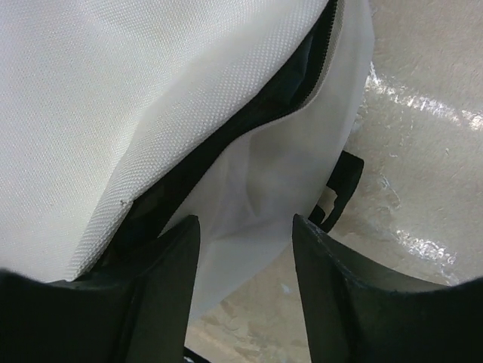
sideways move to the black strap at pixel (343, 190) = right 2.4 in
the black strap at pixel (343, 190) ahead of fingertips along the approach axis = 1.3 in
